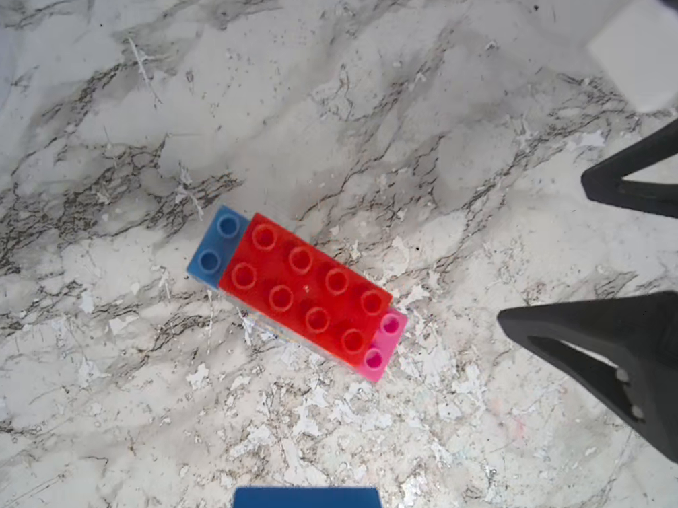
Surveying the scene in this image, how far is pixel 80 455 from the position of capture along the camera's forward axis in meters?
0.26

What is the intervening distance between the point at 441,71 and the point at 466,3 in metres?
0.06

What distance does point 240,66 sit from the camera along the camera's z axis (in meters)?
0.33

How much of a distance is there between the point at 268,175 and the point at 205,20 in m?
0.11

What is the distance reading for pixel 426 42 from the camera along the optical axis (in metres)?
0.36

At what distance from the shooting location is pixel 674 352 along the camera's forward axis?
0.14m

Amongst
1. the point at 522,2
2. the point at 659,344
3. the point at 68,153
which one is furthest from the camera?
the point at 522,2

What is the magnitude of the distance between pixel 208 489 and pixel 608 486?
296mm

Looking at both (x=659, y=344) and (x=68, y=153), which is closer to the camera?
(x=659, y=344)

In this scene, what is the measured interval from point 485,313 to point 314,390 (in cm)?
13.7

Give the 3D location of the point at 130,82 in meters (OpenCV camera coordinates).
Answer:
(-0.142, -0.107, 0.307)

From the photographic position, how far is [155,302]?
28.8 cm

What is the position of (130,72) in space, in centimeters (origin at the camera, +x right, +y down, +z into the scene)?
(-14.2, -11.3, 30.8)

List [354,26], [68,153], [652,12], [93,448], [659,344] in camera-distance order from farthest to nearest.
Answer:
[354,26] → [68,153] → [93,448] → [659,344] → [652,12]

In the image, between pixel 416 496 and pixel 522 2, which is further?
pixel 522 2

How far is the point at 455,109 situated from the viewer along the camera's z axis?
1.180 ft

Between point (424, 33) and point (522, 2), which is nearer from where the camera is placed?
point (424, 33)

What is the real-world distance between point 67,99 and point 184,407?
0.21 metres

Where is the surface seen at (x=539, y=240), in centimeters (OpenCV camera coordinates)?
(14.8, -0.7, 36.0)

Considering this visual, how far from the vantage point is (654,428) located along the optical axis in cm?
16.3

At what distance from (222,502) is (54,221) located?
20.5cm

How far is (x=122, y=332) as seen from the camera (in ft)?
0.92

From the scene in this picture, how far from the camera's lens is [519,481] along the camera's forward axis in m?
0.33
